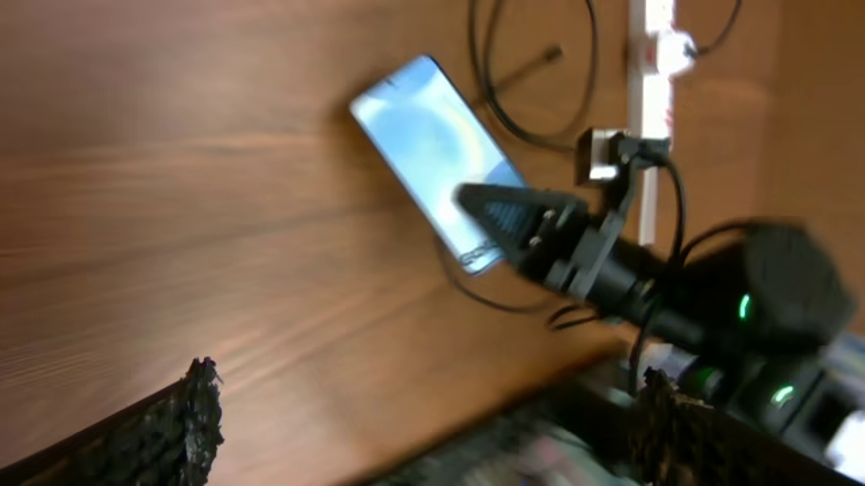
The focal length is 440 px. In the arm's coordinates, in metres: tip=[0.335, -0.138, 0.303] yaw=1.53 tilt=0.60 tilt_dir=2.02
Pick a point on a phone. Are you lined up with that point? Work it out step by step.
Phone: pixel (439, 150)
Where the gripper would land if lowered straight down: (235, 221)
Error right in the image ~ 0.135 m
Error up in the image ~ 0.058 m
Image right, in the arm's axes = (cos(yaw), sin(yaw)) = (cos(1.53), sin(1.53)) = (0.041, 0.999)
Image up, in the arm's axes = (-sin(yaw), cos(yaw)) = (-0.999, 0.041)
Move = error right * image right + error up * image up = 0.135 * (0.041, 0.999) + 0.058 * (-0.999, 0.041) = (-0.052, 0.137) m
New position = tip + move = (0.335, -0.138) + (-0.052, 0.137) = (0.283, -0.001) m
Distance to move = sqrt((-0.052)**2 + 0.137**2) = 0.147 m
Lined up (within 0.02 m)? 0.147 >= 0.02, so no
